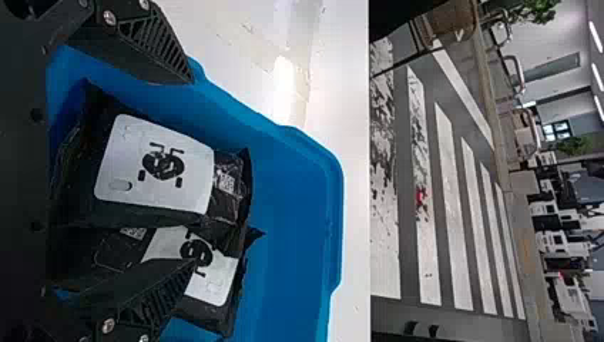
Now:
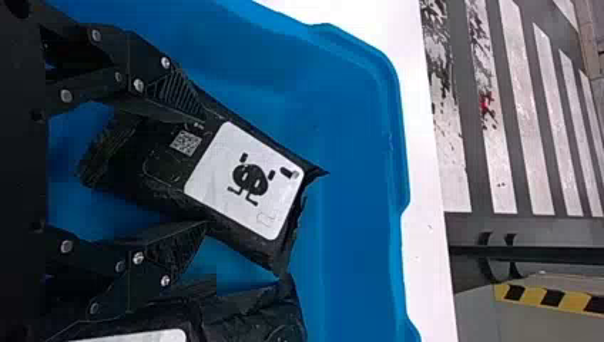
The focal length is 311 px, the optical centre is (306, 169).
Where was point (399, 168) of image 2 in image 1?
[335, 252]
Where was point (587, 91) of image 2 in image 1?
[501, 201]
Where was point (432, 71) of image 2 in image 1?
[377, 162]
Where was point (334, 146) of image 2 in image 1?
[282, 223]
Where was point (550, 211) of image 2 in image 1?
[469, 307]
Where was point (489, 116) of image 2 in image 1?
[422, 209]
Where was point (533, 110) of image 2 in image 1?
[459, 210]
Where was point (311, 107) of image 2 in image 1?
[268, 186]
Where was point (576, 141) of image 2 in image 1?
[492, 243]
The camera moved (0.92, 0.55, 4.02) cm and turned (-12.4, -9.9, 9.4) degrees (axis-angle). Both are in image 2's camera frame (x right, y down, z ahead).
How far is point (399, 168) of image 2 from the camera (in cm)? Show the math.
In image 1: (335, 252)
Lens distortion: small
Corrected for the turn = (335, 252) rotated by (12.4, 9.9, -9.4) degrees = (397, 174)
Shift in y = 174 - 168 = 6 px, too small to triangulate
Depth: about 23.2 cm
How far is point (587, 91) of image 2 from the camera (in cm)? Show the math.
In image 1: (501, 201)
Lens distortion: small
Corrected for the turn = (501, 201) rotated by (12.4, 9.9, -9.4) degrees = (586, 91)
Shift in x = 586 - 587 = -1 px, too small to triangulate
Depth: about 444.6 cm
